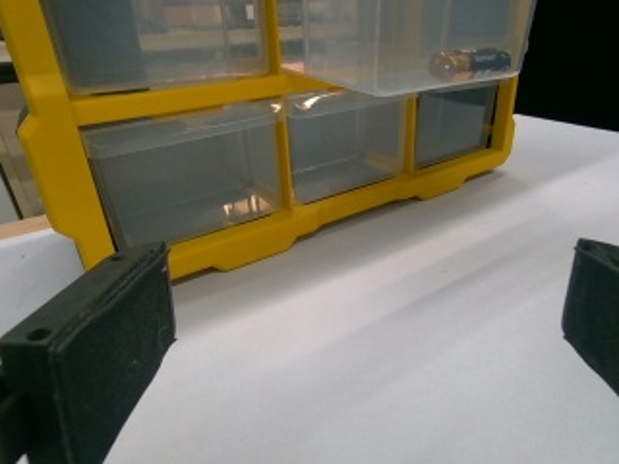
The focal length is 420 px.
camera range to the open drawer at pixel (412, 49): 213 millimetres
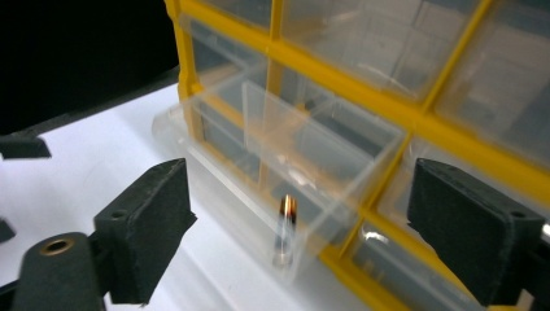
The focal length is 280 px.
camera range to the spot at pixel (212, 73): 304 millimetres
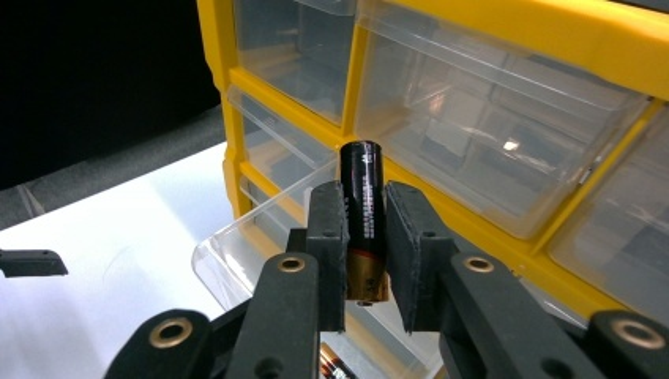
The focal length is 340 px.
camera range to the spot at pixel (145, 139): 1413 millimetres
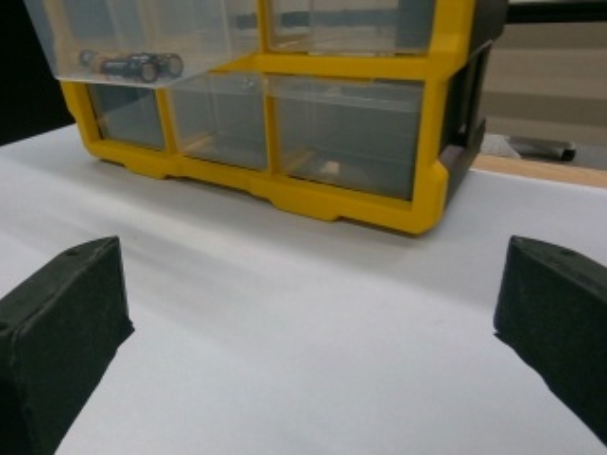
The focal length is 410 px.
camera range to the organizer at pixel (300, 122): 308 millimetres
